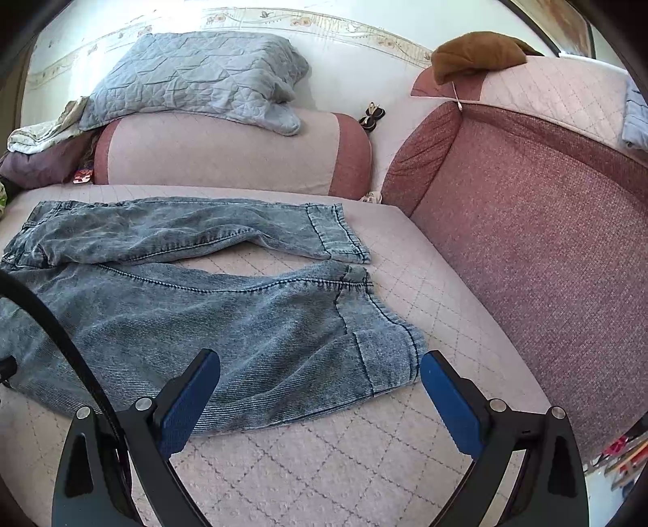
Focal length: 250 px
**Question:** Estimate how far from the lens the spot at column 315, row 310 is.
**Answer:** About 24 cm.

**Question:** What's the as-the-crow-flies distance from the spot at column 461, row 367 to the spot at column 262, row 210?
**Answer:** About 37 cm.

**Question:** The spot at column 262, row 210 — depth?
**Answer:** About 40 cm.

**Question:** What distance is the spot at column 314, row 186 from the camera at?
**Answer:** About 58 cm.

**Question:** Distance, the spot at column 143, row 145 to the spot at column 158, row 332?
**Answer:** About 56 cm.

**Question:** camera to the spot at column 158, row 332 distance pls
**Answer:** About 19 cm.

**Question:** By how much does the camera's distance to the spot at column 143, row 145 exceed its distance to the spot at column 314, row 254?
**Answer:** About 11 cm.

